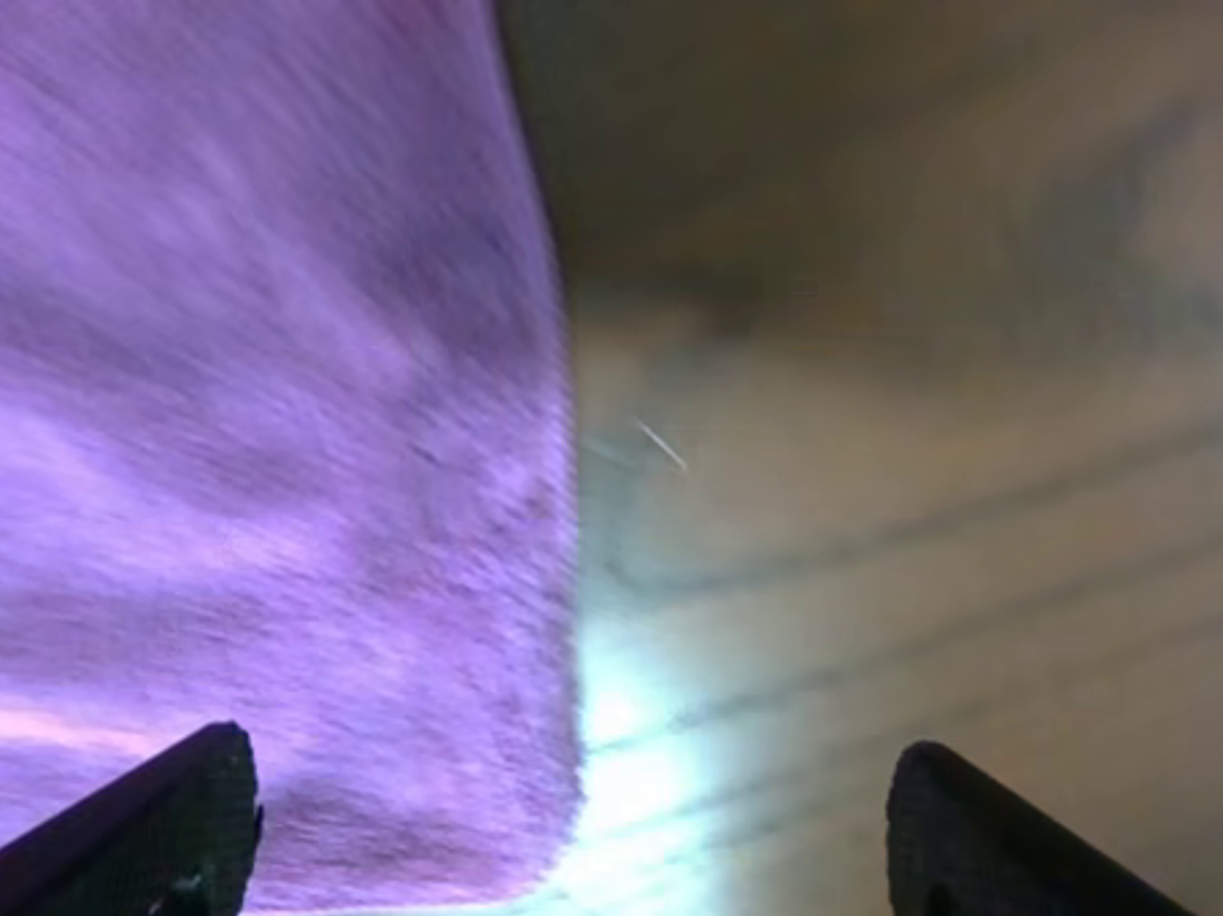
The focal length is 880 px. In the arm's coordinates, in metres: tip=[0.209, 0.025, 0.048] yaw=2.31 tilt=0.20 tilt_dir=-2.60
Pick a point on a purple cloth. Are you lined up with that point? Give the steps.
Purple cloth: at (141, 495)
Going straight down, the gripper lands at: (557, 599)
Gap right in the image ~ -0.070 m
Gap up in the image ~ 0.019 m
Image right, in the arm's axes = (cos(yaw), sin(yaw)) = (cos(2.31), sin(2.31)) = (-0.674, 0.739)
Image up, in the arm's axes = (-sin(yaw), cos(yaw)) = (-0.739, -0.674)
Move = gap right * image right + gap up * image up = -0.070 * (-0.674, 0.739) + 0.019 * (-0.739, -0.674) = (0.033, -0.065) m
Goal = tip + move = (0.209, 0.025) + (0.033, -0.065) = (0.242, -0.040) m
Distance to move = sqrt(0.033**2 + (-0.065)**2) = 0.073 m
Lined up (within 0.02 m)? 0.073 >= 0.02, so no
